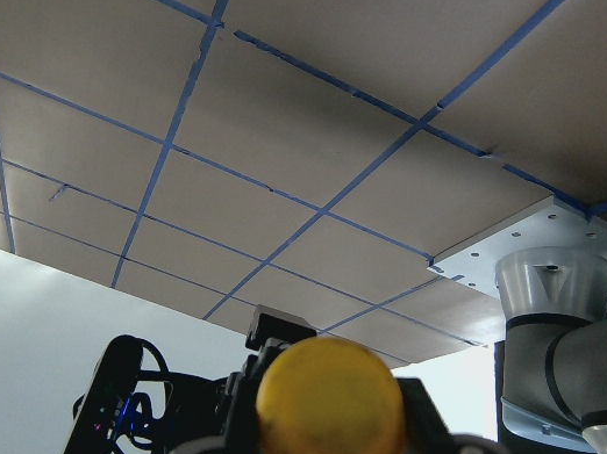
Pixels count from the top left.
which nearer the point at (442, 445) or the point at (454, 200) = the point at (442, 445)
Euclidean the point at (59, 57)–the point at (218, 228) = 0.381m
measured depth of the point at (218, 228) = 0.909m
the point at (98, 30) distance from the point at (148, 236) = 0.500m
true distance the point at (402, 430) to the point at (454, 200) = 0.585m
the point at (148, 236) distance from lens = 1.004m
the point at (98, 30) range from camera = 0.564m
